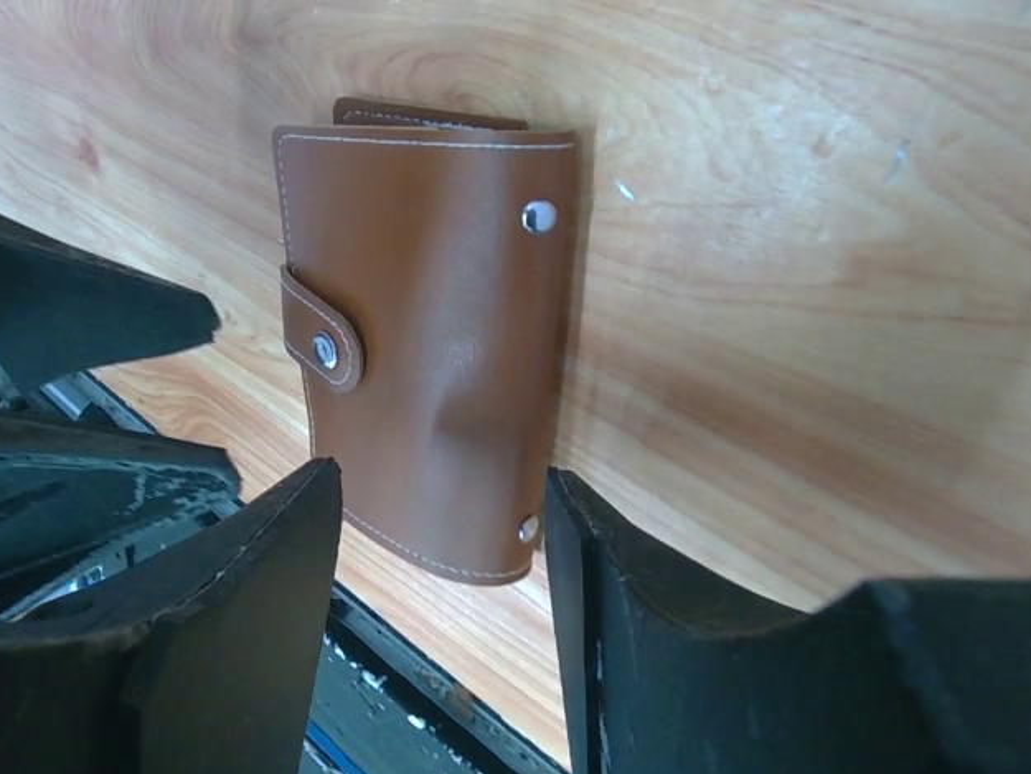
The distance separating the small brown case near (x=429, y=197) and the metal snap stud near (x=540, y=213) is roughly 0.9 inches.
Taking its longest dimension, the small brown case measures about 4.3 inches.
